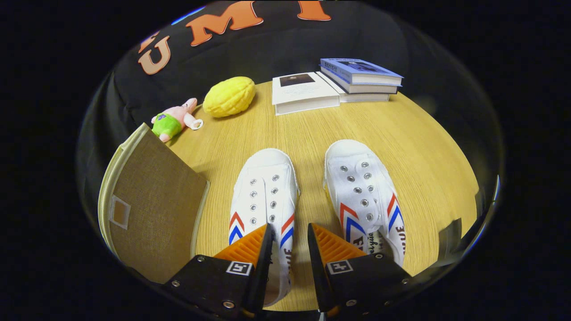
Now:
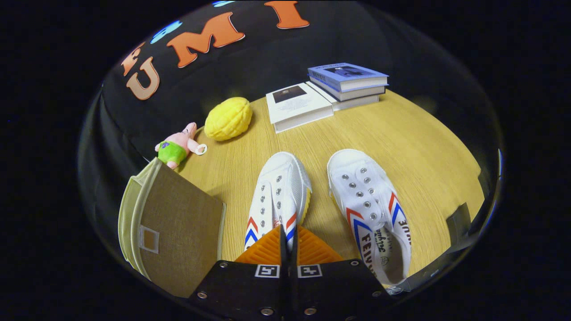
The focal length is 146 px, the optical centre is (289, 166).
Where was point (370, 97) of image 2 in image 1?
[381, 95]
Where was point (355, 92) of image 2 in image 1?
[366, 86]
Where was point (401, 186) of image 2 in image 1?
[400, 190]
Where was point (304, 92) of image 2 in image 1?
[312, 80]
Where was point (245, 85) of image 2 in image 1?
[253, 68]
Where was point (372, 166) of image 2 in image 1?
[374, 162]
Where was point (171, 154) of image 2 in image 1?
[165, 126]
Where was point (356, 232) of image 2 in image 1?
[347, 232]
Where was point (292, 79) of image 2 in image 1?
[302, 67]
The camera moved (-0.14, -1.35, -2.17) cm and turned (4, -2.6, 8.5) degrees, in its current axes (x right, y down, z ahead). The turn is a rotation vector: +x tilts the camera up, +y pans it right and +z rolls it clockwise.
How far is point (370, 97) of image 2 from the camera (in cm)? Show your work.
In image 1: (381, 95)
Lens distortion: too large to triangulate
Depth ≈ 32.4 cm
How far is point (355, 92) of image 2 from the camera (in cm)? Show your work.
In image 1: (366, 86)
Lens distortion: too large to triangulate
Depth ≈ 29.8 cm
